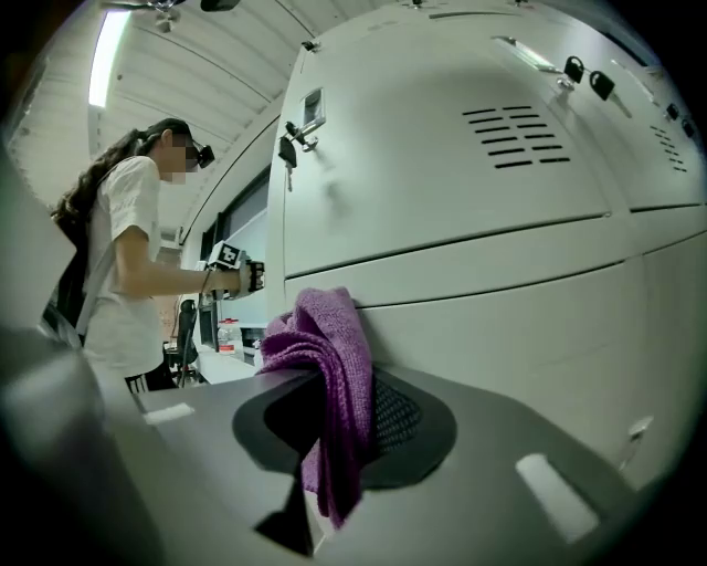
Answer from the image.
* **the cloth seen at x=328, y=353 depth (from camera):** 3.5 inches
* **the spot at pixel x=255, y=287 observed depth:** 18.2 inches
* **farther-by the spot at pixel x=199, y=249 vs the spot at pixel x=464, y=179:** 103.9 inches
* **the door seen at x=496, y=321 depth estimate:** 3.0 inches
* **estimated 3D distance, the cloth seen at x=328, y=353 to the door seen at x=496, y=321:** 3.8 inches
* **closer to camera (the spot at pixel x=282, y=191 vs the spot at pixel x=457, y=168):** the spot at pixel x=457, y=168
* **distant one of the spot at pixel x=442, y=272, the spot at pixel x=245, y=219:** the spot at pixel x=245, y=219
